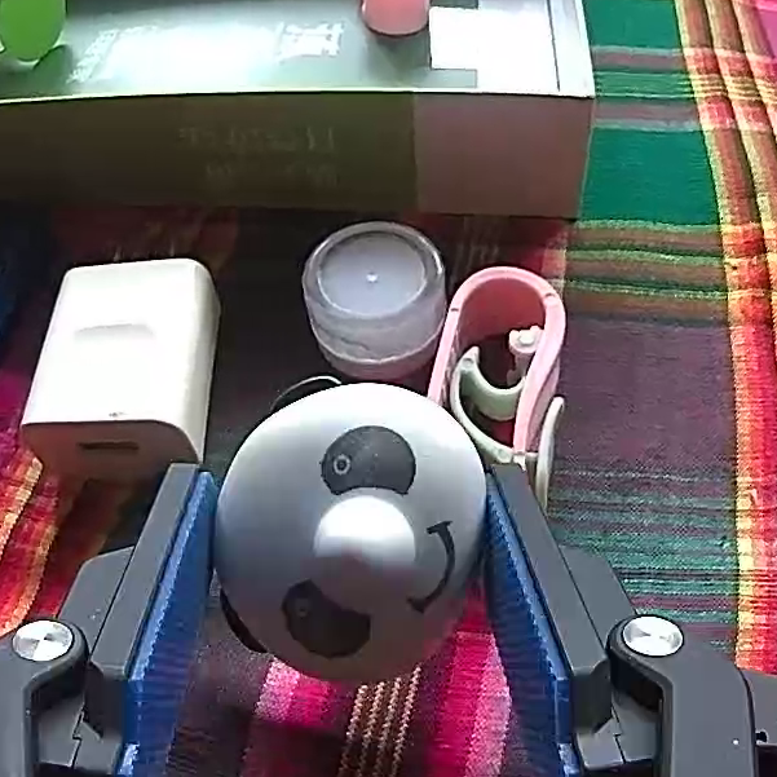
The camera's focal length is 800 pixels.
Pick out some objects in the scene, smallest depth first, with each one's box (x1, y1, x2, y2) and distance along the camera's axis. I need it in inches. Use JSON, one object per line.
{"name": "white power adapter", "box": [21, 259, 218, 481], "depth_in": 5.4}
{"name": "pink clip", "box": [428, 266, 566, 474], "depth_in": 5.8}

